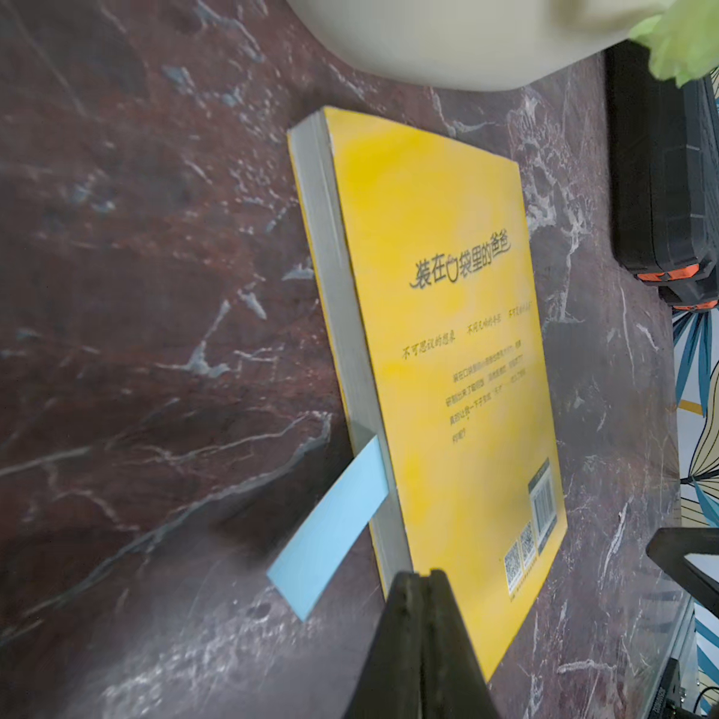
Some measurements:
Input: Which of the yellow book or the blue sticky note would come nearer the other if slid leftward in the camera's view?
Output: the yellow book
Input: If the image is read out row by row starting from the top, is the blue sticky note reached after the yellow book?
Output: yes
Input: If the picture were gradually cropped from its left side, which of the blue sticky note or the yellow book would survive longer?
Output: the yellow book
